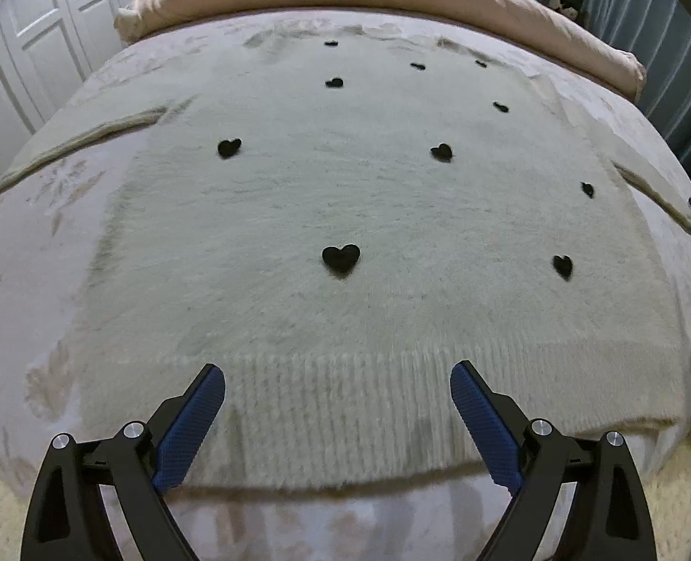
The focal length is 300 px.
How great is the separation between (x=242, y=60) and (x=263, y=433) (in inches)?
16.90

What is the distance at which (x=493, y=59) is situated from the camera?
15.07 inches

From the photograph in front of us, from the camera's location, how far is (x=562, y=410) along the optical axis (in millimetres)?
142

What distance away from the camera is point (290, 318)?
0.159m

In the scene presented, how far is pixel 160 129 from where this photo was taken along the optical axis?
232 millimetres

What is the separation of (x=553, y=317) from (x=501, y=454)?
145 millimetres

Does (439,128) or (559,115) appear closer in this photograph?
(439,128)

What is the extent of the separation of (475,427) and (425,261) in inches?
4.46

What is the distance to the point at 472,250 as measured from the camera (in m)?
0.187

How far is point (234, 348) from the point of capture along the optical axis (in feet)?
0.489

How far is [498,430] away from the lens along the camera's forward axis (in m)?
0.071

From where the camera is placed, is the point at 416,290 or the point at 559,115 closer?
the point at 416,290

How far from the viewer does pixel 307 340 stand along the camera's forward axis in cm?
15.4

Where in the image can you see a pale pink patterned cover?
[24, 262]

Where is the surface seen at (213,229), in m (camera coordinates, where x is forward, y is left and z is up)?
(0.181, 0.086, 0.034)

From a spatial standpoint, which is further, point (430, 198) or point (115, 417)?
point (430, 198)

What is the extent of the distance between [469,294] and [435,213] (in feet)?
0.203

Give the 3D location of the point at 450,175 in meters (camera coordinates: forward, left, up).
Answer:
(0.218, -0.085, 0.085)

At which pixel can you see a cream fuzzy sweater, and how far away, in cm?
(337,203), 19.6 cm
